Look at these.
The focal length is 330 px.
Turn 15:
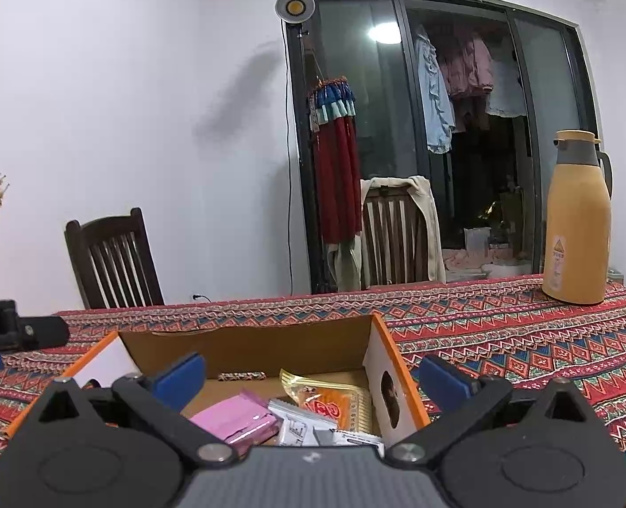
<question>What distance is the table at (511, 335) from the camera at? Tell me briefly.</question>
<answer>Roughly 0.393 meters from the viewpoint.</answer>
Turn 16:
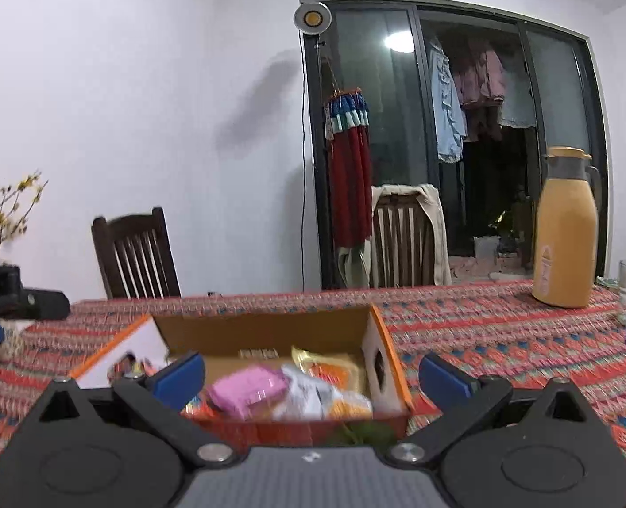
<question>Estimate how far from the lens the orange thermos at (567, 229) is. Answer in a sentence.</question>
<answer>I'd say 0.484 meters.</answer>
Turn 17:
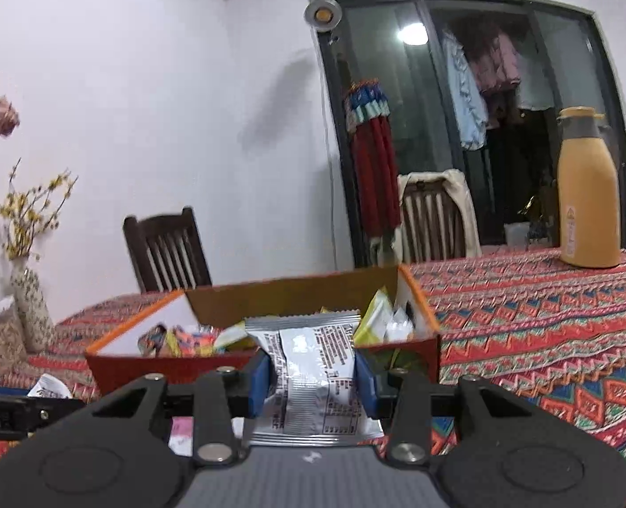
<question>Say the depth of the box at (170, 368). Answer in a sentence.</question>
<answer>I'd estimate 0.241 meters.</answer>
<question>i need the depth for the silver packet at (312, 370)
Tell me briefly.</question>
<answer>About 0.128 meters.</answer>
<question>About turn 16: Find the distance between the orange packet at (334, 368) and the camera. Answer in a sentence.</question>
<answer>The orange packet at (334, 368) sits about 0.384 meters away.</answer>
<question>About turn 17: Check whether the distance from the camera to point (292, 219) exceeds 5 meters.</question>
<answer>no</answer>
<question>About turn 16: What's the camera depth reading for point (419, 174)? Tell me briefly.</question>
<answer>2.027 meters.</answer>
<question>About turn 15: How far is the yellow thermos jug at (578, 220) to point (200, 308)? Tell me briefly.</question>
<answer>Estimated: 0.738 meters.</answer>
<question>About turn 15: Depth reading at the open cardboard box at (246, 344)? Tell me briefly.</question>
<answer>Somewhere near 0.364 meters.</answer>
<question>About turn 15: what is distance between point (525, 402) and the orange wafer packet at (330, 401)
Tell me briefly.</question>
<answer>Around 0.255 meters.</answer>
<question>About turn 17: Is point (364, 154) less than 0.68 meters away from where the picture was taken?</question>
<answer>no</answer>
